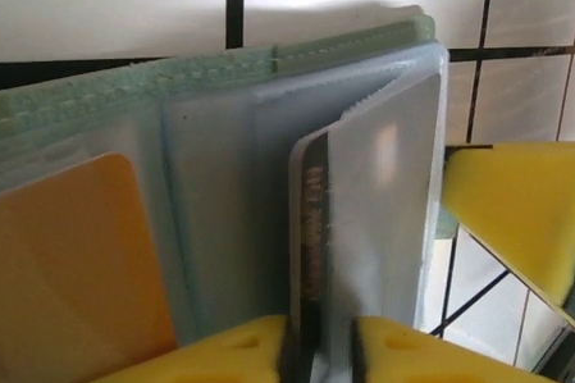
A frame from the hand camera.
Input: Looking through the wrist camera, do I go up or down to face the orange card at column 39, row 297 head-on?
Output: up
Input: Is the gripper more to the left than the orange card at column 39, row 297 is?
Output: no
